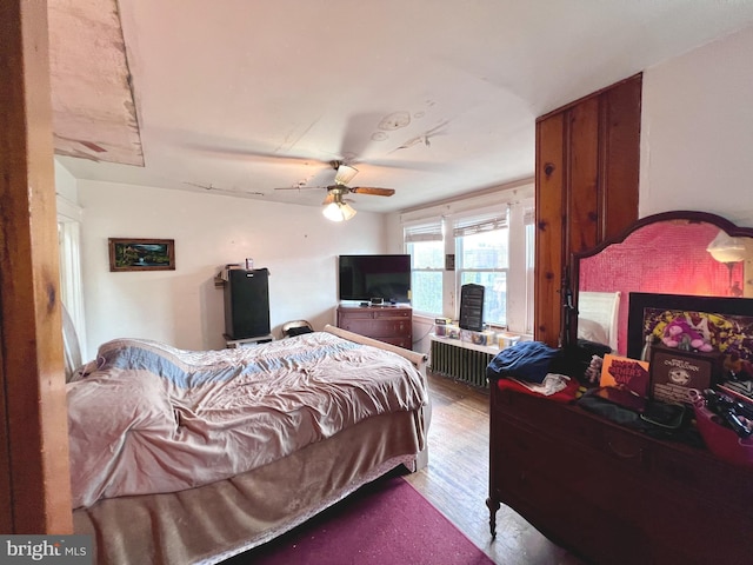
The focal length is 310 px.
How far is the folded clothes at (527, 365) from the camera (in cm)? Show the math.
Opposite edges: (491, 360), (554, 365)
Actual size ≈ 33.0 cm
Apparent size = √((554 − 491)² + (365 − 360)²) = 63 px
Depth = focal length × actual size ÷ apparent size = 310 × 33.0 ÷ 63 = 162.4 cm
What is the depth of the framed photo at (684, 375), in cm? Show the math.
Opposite edges: (649, 373), (720, 373)
Actual size ≈ 27.7 cm
Apparent size = 720 − 649 = 71 px
Depth = focal length × actual size ÷ apparent size = 310 × 27.7 ÷ 71 = 120.9 cm
